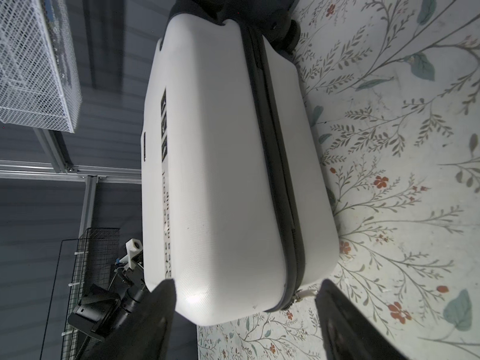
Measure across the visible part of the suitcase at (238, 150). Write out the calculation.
Actual span ≈ 32.5 cm
Edge pixels: (235, 18), (242, 317)
Span in pixels = √((242 - 235)² + (317 - 18)²) = 299 px
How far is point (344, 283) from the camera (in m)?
0.259
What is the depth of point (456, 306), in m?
0.172
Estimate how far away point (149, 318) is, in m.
0.076
